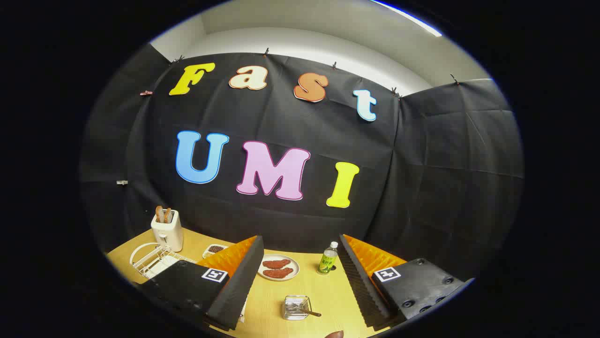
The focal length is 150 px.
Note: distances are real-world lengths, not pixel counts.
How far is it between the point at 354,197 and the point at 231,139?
781 millimetres

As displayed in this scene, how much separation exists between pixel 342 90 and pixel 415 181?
0.785m

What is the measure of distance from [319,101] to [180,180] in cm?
92.3

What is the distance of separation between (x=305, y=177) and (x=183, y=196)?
0.699 meters

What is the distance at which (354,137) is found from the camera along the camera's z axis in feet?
2.763

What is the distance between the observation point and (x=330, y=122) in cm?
79.9

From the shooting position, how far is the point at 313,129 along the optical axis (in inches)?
30.61

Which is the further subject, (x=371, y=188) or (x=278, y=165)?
(x=371, y=188)

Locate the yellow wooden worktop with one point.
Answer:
[327, 293]

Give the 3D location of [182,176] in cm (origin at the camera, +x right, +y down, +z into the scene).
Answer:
(-65.0, 0.9, 63.5)

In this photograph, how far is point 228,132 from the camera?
2.214 ft

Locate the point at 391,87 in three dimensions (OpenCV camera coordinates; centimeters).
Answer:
(70.5, -81.3, 89.5)

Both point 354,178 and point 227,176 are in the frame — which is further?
point 354,178

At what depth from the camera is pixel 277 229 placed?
30.69 inches

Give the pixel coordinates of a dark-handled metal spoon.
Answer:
(302, 310)

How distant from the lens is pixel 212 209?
69.2 centimetres

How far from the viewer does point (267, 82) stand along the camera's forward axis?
681 millimetres

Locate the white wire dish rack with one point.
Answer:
(152, 259)

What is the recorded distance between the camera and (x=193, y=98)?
592mm

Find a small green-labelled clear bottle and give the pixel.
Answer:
(327, 259)
